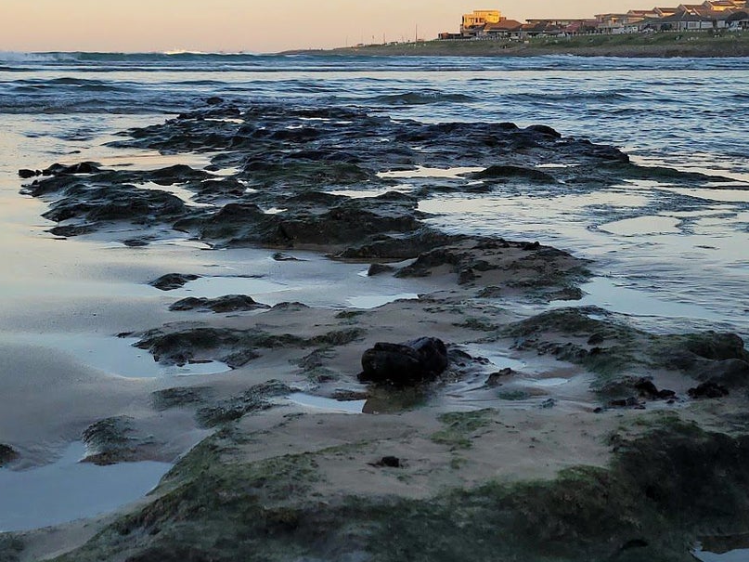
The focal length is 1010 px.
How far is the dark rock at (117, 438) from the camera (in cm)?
310.0
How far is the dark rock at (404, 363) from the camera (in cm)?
352.0
